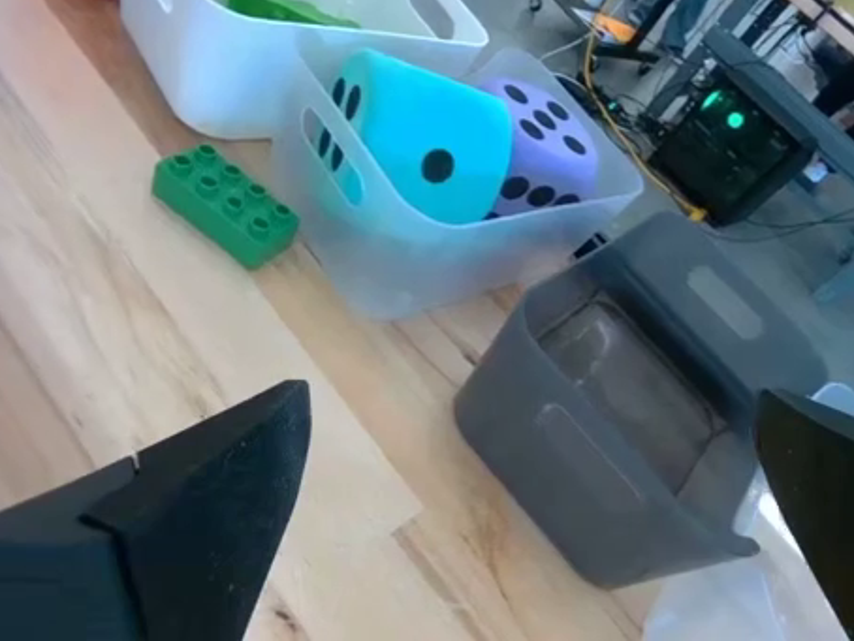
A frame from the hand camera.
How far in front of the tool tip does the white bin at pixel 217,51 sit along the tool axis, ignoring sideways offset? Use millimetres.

227 millimetres

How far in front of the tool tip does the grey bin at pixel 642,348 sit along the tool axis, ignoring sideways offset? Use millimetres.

284 millimetres

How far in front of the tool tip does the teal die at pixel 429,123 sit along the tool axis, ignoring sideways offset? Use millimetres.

201 millimetres

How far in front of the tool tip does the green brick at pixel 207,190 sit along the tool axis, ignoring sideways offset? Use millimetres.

193 millimetres

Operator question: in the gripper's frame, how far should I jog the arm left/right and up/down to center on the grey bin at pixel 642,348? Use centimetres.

Right by 10.0 centimetres, down by 11.9 centimetres

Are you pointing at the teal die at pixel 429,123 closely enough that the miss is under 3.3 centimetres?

No

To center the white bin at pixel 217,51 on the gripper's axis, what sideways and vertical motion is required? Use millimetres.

Left by 139 millimetres, up by 67 millimetres

